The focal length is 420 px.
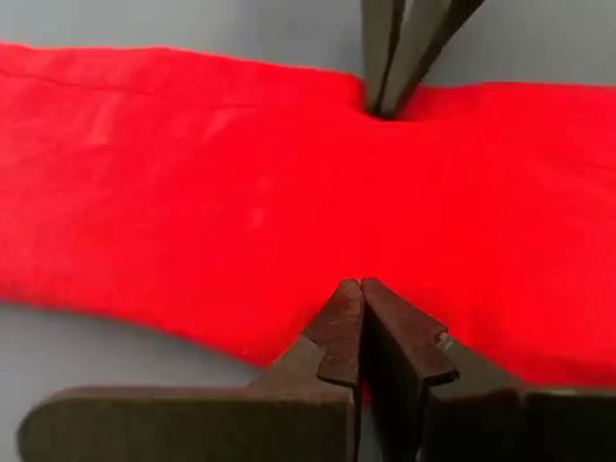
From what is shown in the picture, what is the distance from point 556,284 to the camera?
0.370 ft

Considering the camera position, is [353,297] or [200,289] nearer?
[353,297]

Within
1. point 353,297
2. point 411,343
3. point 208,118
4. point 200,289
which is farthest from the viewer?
point 208,118

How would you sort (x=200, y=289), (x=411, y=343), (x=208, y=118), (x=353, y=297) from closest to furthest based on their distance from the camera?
1. (x=411, y=343)
2. (x=353, y=297)
3. (x=200, y=289)
4. (x=208, y=118)

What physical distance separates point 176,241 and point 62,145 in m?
0.062

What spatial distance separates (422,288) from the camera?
114mm

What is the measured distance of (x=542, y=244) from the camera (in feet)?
0.393

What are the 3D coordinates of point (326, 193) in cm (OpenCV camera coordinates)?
(0.6, -1.2, 13.3)

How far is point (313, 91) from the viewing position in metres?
0.159

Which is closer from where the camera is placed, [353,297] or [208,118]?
[353,297]

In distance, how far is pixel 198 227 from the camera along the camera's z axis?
12.8 centimetres

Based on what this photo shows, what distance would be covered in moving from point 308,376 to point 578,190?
117mm

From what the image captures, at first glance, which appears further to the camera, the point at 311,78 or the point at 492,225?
the point at 311,78

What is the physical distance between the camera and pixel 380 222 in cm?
12.6

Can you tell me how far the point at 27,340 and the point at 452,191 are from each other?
131mm

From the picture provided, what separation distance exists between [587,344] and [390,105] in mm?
95

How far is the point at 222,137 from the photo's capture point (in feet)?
0.486

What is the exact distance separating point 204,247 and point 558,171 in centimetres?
11.7

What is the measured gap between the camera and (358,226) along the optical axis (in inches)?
4.95

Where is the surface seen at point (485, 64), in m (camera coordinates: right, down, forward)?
(0.078, -0.073, 0.181)

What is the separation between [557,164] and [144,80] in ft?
0.510

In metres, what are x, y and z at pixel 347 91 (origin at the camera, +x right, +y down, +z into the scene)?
(0.015, -0.053, 0.158)

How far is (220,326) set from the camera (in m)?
0.111
